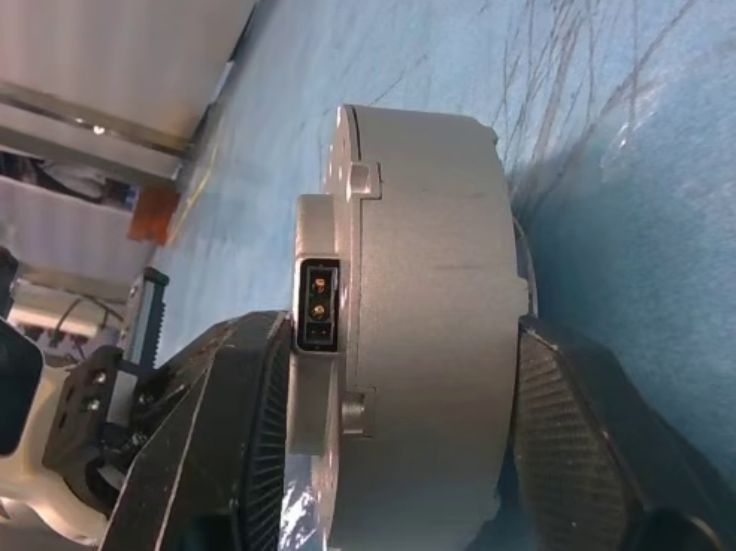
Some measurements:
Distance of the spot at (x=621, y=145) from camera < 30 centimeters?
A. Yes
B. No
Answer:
A
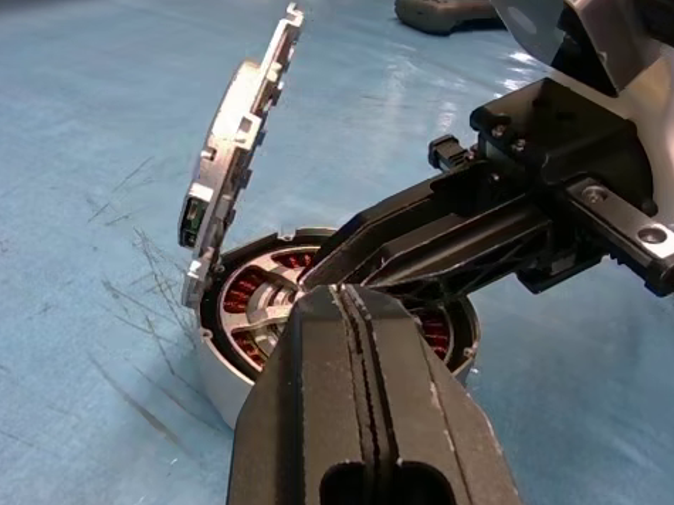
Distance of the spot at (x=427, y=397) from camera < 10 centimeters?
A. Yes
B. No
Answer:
A
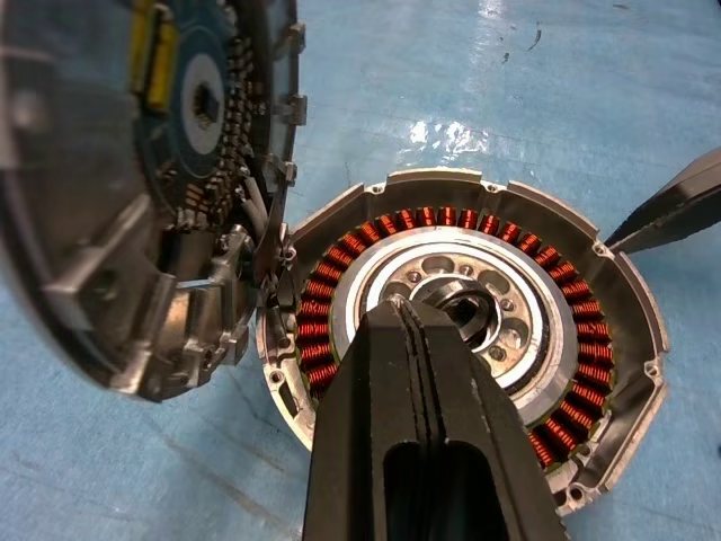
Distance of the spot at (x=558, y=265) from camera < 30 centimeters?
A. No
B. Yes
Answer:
B
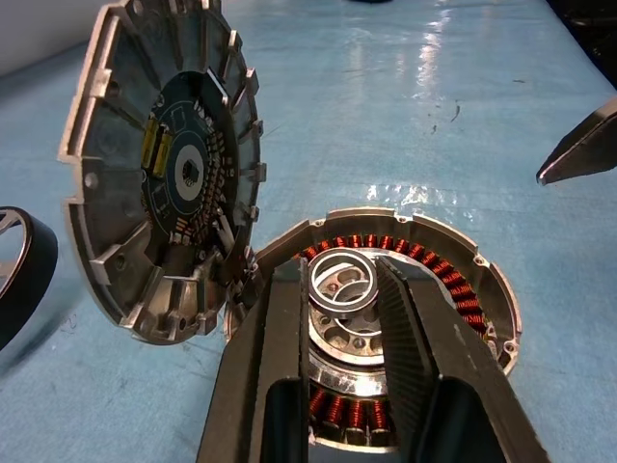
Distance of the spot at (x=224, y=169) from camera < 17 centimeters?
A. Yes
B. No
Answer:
A
